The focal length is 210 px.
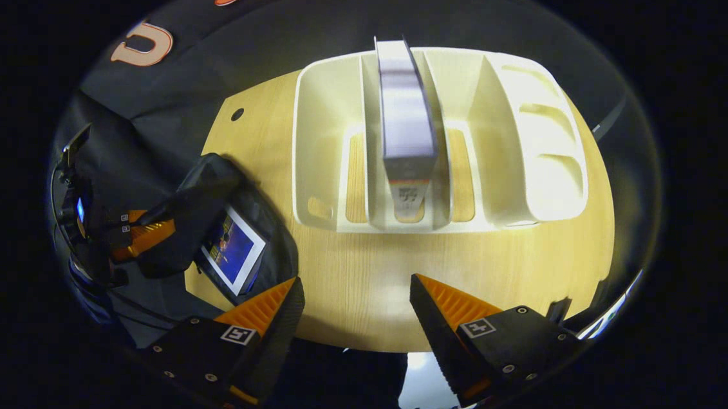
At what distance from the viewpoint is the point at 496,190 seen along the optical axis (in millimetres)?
239

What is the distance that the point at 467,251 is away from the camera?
0.932ft

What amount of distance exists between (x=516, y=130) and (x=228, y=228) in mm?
507

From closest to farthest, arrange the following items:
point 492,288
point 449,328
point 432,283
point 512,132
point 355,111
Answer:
point 449,328 < point 432,283 < point 512,132 < point 492,288 < point 355,111

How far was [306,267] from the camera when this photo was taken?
350 millimetres

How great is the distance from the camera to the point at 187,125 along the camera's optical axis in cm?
61.8

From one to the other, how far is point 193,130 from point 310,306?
947 mm

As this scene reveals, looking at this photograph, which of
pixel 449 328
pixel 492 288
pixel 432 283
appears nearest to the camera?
pixel 449 328

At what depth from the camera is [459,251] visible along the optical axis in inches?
11.33

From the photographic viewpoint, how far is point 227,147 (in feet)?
1.625

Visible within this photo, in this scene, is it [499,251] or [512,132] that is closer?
[512,132]

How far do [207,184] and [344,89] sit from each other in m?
0.275

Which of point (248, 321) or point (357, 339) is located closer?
point (248, 321)

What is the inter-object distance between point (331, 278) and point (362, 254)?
0.245ft

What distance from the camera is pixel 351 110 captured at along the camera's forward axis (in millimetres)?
322

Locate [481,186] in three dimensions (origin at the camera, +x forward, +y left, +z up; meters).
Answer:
(0.296, -0.191, 0.031)

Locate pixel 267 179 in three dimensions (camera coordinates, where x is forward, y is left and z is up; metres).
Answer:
(0.421, 0.214, 0.064)

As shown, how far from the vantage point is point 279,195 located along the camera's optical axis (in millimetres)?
401

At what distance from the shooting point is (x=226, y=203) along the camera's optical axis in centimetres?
36.4

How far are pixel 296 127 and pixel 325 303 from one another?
32.4cm

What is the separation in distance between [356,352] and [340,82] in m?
0.514

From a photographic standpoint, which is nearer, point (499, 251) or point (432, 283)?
point (432, 283)

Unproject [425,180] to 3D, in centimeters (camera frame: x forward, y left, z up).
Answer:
(13.6, -4.2, 1.8)
